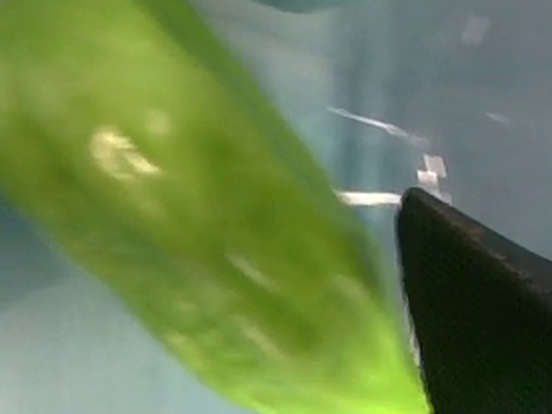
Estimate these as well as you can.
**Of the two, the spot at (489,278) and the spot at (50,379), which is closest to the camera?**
the spot at (489,278)

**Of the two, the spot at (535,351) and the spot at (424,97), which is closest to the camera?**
the spot at (535,351)

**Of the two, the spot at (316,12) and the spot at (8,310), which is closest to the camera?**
the spot at (8,310)

